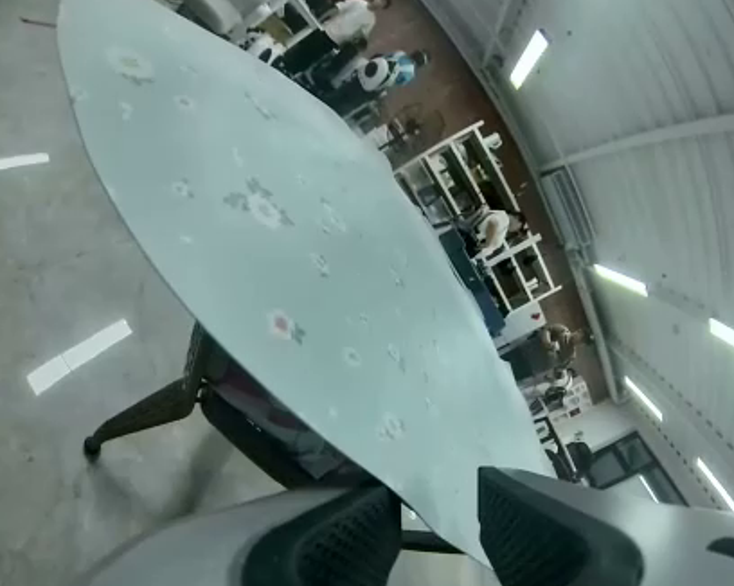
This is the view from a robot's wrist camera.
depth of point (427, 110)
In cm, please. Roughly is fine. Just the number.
419

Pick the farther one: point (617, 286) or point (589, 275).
point (589, 275)

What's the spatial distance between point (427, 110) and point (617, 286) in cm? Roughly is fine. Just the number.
439

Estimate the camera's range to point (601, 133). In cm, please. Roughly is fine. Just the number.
220

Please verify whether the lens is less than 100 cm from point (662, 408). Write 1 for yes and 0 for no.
0

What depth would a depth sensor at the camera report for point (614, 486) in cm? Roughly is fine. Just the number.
306

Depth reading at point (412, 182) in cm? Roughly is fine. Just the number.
403

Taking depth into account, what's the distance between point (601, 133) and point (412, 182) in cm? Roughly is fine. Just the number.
262

